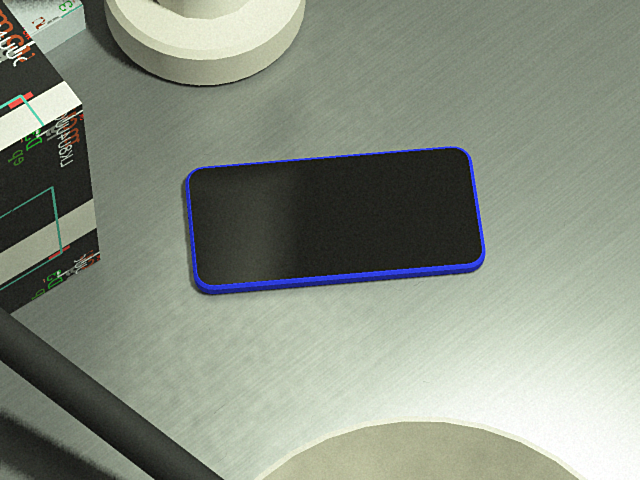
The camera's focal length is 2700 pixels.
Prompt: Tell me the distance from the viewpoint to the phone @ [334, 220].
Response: around 149 cm

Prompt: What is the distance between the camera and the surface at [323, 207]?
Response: around 149 cm

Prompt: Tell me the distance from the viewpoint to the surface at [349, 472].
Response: around 140 cm

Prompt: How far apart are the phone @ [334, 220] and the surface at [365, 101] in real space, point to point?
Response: around 8 cm

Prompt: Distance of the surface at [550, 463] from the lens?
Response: around 138 cm

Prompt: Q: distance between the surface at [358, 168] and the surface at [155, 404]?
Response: around 18 cm

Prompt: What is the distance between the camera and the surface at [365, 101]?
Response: around 154 cm

